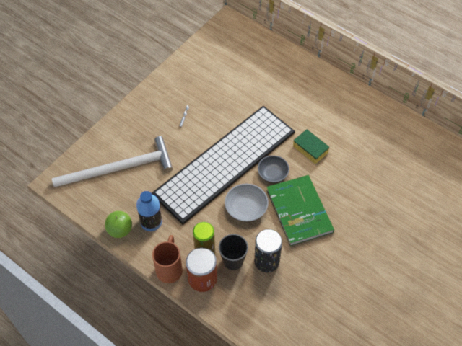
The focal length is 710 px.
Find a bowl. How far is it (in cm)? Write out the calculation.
Location: (273, 169)
Edges: (258, 168), (289, 168)
Size in the image = 289 − 258 = 31 px
Real size ≈ 8.6 cm
Depth = focal length × real size / size in the image = 710 × 8.6 / 31 = 197.0 cm
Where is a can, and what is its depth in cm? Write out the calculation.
Location: (268, 250)
Edges: (254, 250), (281, 251)
Size in the image = √((281 − 254)² + (251 − 250)²) = 27 px
Real size ≈ 6.6 cm
Depth = focal length × real size / size in the image = 710 × 6.6 / 27 = 173.6 cm
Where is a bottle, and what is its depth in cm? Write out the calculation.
Location: (149, 211)
Edges: (138, 213), (159, 208)
Size in the image = √((159 − 138)² + (213 − 208)²) = 22 px
Real size ≈ 5.7 cm
Depth = focal length × real size / size in the image = 710 × 5.7 / 22 = 184.0 cm
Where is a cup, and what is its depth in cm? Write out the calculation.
Location: (233, 251)
Edges: (226, 266), (237, 234)
Size in the image = √((237 − 226)² + (266 − 234)²) = 34 px
Real size ≈ 8.5 cm
Depth = focal length × real size / size in the image = 710 × 8.5 / 34 = 177.5 cm
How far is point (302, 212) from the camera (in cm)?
188.1
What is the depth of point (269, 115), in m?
2.054
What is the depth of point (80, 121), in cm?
301.8
